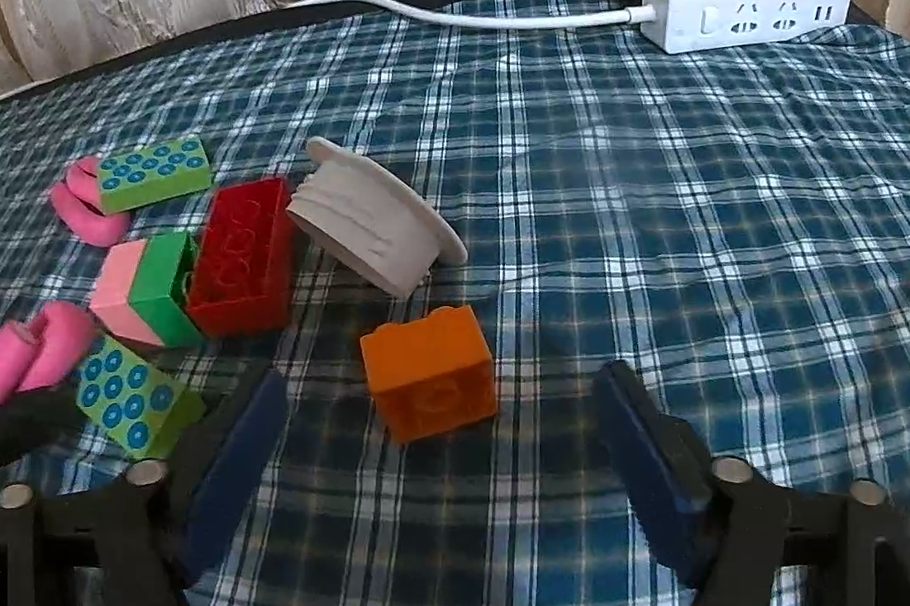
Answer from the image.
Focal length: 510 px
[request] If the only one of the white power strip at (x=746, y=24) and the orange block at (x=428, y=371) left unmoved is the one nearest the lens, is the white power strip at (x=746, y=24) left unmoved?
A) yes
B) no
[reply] B)
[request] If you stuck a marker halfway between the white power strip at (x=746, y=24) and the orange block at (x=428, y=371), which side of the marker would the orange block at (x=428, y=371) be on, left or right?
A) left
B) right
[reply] A)
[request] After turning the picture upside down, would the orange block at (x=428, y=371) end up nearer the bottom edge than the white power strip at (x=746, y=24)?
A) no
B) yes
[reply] A)
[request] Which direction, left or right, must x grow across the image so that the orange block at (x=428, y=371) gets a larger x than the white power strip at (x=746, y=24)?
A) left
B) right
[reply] A)
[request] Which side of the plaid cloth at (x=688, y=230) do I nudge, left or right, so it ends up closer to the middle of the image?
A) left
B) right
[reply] B)
